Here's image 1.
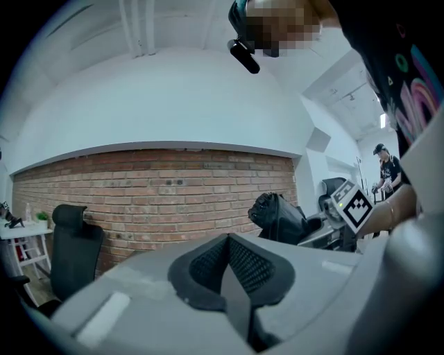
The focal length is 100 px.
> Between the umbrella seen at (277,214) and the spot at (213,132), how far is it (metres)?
0.608 meters
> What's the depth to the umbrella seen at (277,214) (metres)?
0.187 meters
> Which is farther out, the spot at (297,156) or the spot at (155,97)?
The spot at (297,156)
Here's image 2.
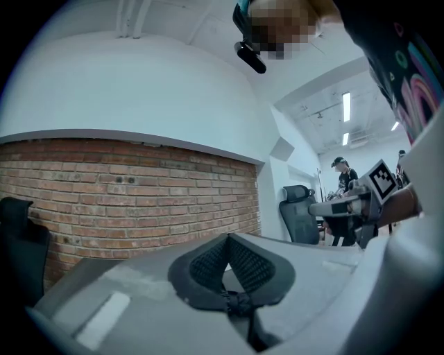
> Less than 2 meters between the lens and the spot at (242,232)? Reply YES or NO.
YES
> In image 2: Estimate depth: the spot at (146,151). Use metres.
0.548 meters
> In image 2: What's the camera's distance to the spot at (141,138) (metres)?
0.468 meters
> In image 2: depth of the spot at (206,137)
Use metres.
0.655 meters
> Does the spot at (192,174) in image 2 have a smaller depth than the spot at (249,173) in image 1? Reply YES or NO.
YES
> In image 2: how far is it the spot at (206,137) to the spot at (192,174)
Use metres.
0.266 meters
